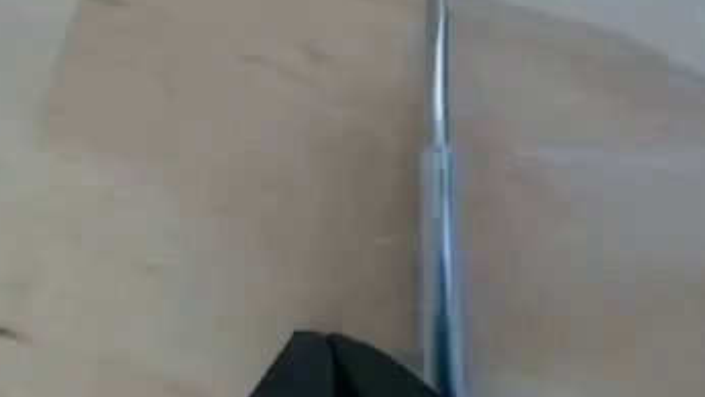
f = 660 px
measured depth of the point at (288, 218): 10.3 centimetres.
camera depth of the point at (498, 328): 10.2 centimetres.
the point at (109, 108) z-depth: 10.3 centimetres.
the point at (106, 176) camera depth: 10.3 centimetres.
estimated depth of the point at (557, 13): 10.2 centimetres.
Distance (the point at (557, 13), the point at (106, 176)): 7.3 centimetres.
estimated depth of the point at (43, 17): 10.4 centimetres.
